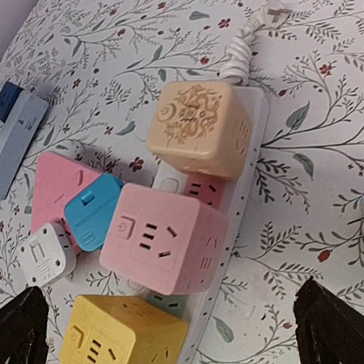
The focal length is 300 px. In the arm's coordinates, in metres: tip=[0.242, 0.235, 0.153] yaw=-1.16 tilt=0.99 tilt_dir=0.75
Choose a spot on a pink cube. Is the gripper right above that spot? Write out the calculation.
Pink cube: at (162, 238)
Going straight down, the gripper lands at: (257, 292)
Gap right in the image ≈ -0.034 m
Gap up in the image ≈ 0.037 m
Image right, in the arm's axes = (cos(yaw), sin(yaw)) = (cos(-1.16), sin(-1.16)) = (0.399, -0.917)
Image up, in the arm's axes = (-sin(yaw), cos(yaw)) = (0.917, 0.399)
Move = gap right * image right + gap up * image up = -0.034 * (0.399, -0.917) + 0.037 * (0.917, 0.399) = (0.020, 0.046) m
Target = tip + move = (0.242, 0.235) + (0.020, 0.046) = (0.262, 0.281) m
Distance to move = sqrt(0.020^2 + 0.046^2) = 0.050 m
Lined up (within 0.02 m)? 0.050 >= 0.02, so no
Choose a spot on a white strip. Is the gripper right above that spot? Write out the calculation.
White strip: at (244, 194)
Going straight down, the gripper lands at: (257, 292)
Gap right in the image ≈ 0.001 m
Gap up in the image ≈ 0.079 m
Image right, in the arm's axes = (cos(yaw), sin(yaw)) = (cos(-1.16), sin(-1.16)) = (0.399, -0.917)
Image up, in the arm's axes = (-sin(yaw), cos(yaw)) = (0.917, 0.399)
Move = gap right * image right + gap up * image up = 0.001 * (0.399, -0.917) + 0.079 * (0.917, 0.399) = (0.073, 0.031) m
Target = tip + move = (0.242, 0.235) + (0.073, 0.031) = (0.315, 0.266) m
Distance to move = sqrt(0.073^2 + 0.031^2) = 0.079 m
Lined up (within 0.02 m)? 0.079 >= 0.02, so no
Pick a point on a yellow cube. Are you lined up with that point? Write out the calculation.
Yellow cube: at (127, 333)
Going straight down, the gripper lands at: (257, 292)
Gap right in the image ≈ -0.057 m
Gap up in the image ≈ -0.020 m
Image right, in the arm's axes = (cos(yaw), sin(yaw)) = (cos(-1.16), sin(-1.16)) = (0.399, -0.917)
Image up, in the arm's axes = (-sin(yaw), cos(yaw)) = (0.917, 0.399)
Move = gap right * image right + gap up * image up = -0.057 * (0.399, -0.917) + (-0.020) * (0.917, 0.399) = (-0.041, 0.044) m
Target = tip + move = (0.242, 0.235) + (-0.041, 0.044) = (0.201, 0.279) m
Distance to move = sqrt((-0.041)^2 + 0.044^2) = 0.060 m
Lined up (within 0.02 m)? 0.060 >= 0.02, so no
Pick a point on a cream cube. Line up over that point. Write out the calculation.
Cream cube: at (197, 129)
Going straight down, the gripper lands at: (257, 292)
Gap right in the image ≈ -0.008 m
Gap up in the image ≈ 0.103 m
Image right, in the arm's axes = (cos(yaw), sin(yaw)) = (cos(-1.16), sin(-1.16)) = (0.399, -0.917)
Image up, in the arm's axes = (-sin(yaw), cos(yaw)) = (0.917, 0.399)
Move = gap right * image right + gap up * image up = -0.008 * (0.399, -0.917) + 0.103 * (0.917, 0.399) = (0.091, 0.048) m
Target = tip + move = (0.242, 0.235) + (0.091, 0.048) = (0.333, 0.283) m
Distance to move = sqrt(0.091^2 + 0.048^2) = 0.103 m
Lined up to begin with (within 0.02 m)? 0.103 >= 0.02, so no
